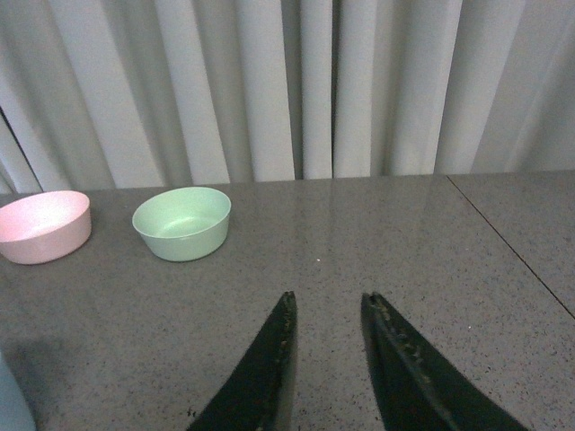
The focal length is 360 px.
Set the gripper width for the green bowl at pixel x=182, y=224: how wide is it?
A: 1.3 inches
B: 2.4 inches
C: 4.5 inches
C: 4.5 inches
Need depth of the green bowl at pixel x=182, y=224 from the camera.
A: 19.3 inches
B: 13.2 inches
A: 19.3 inches
